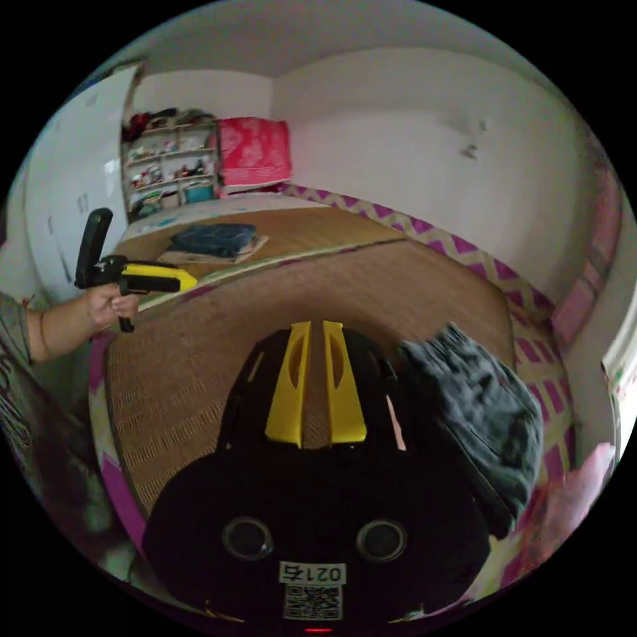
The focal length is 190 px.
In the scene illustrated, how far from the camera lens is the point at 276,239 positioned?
87.7cm

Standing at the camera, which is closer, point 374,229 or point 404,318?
point 404,318

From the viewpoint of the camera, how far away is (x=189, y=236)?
63.9 cm

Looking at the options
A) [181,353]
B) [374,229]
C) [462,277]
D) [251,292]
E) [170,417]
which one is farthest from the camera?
[374,229]

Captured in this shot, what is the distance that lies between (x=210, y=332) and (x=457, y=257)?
1.76 metres

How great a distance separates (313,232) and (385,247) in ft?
1.49

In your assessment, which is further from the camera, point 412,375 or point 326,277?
point 326,277

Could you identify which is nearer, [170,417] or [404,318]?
[170,417]

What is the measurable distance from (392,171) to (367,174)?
10.51 inches

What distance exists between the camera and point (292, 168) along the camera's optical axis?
6.734 ft

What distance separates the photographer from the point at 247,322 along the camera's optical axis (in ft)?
1.49

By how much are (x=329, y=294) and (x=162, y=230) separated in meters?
1.30

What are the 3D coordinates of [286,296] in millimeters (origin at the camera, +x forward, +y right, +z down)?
(564, -103, -78)

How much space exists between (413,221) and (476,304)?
105.2 cm

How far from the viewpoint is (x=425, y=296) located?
0.71m

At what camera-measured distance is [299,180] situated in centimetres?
208.3

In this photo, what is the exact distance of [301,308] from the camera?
0.53m

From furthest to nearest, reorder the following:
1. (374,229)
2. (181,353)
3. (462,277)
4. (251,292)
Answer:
1. (374,229)
2. (462,277)
3. (251,292)
4. (181,353)

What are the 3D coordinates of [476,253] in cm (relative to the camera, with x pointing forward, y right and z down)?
(115.2, 125.6, -55.5)

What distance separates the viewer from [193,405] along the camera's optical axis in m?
0.27

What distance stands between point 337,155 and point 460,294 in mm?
1916

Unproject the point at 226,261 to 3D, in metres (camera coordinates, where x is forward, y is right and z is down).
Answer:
(0.625, -0.348, -0.222)

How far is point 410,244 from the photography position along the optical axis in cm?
125.9
